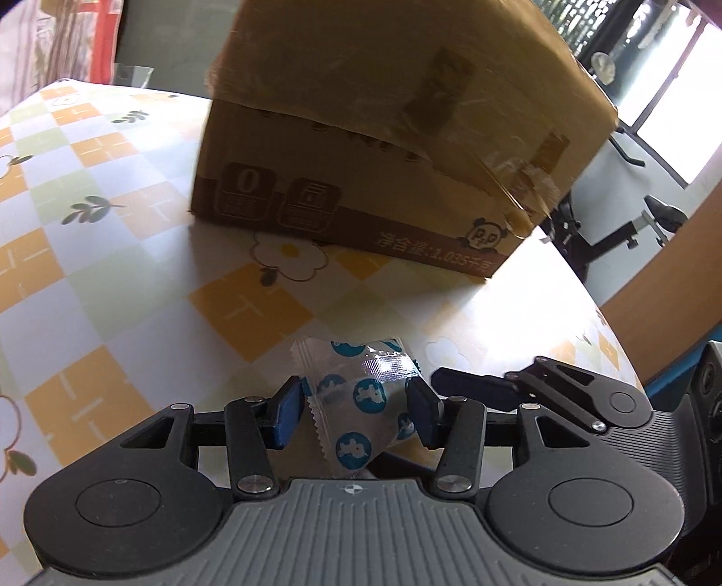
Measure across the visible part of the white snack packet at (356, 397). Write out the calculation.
Actual size ≈ 4.1 cm
Opposite edges: (311, 412), (405, 382)
Size in the image = √((405 - 311)² + (412 - 382)²) = 99 px
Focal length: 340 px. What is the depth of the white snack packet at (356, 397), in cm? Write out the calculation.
Depth = focal length × actual size / size in the image = 340 × 4.1 / 99 = 14.1 cm
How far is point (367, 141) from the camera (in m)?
0.186
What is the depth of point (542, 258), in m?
0.468
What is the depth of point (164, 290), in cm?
16.7
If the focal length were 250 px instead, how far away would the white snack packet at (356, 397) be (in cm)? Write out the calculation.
Depth = focal length × actual size / size in the image = 250 × 4.1 / 99 = 10.4 cm
